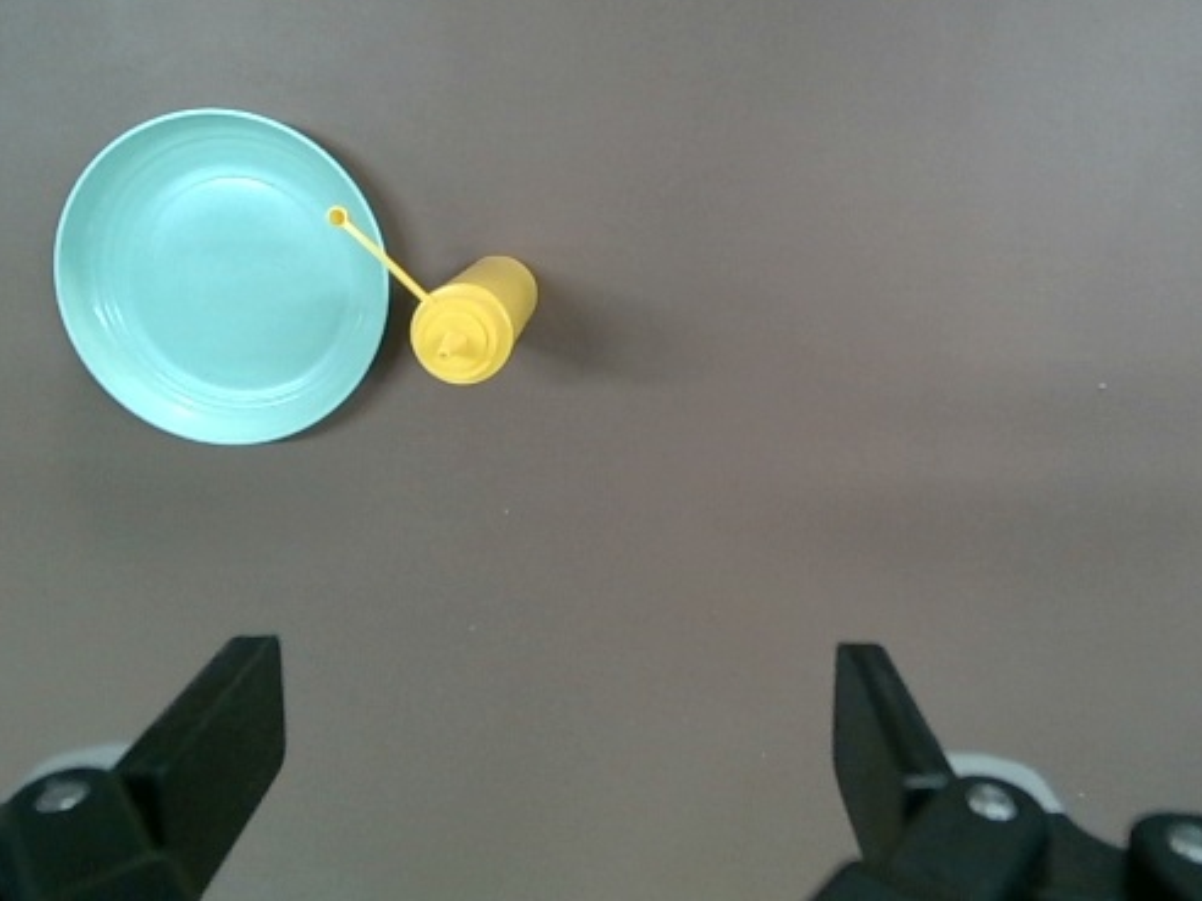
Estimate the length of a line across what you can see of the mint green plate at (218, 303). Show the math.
Real size ≈ 19.8 cm
Edge pixels: (221, 111), (221, 443)
Size in pixels = 443 - 111 = 332 px
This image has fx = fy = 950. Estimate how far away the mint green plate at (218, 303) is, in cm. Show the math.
Distance = focal length × real size / size in pixels = 950 × 19.8 / 332 = 56.7 cm
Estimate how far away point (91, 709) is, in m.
0.623
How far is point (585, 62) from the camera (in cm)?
55.5
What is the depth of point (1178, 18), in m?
0.550
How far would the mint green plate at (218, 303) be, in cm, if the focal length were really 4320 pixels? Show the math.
Distance = focal length × real size / size in pixels = 4320 × 19.8 / 332 = 257.6 cm
